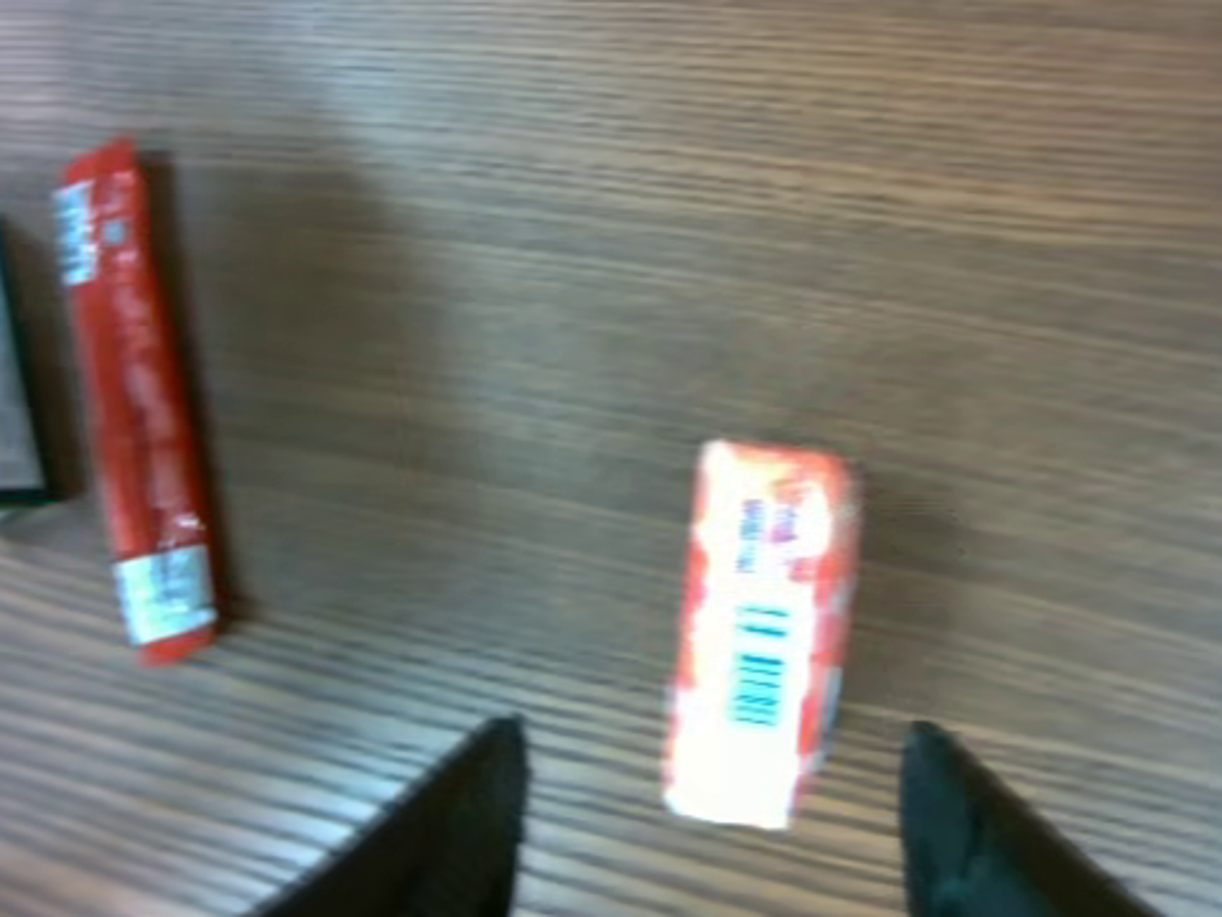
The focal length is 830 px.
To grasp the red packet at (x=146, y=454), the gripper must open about 27 millimetres.
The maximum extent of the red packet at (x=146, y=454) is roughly 152 millimetres.
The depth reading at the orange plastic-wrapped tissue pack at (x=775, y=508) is 155 millimetres.
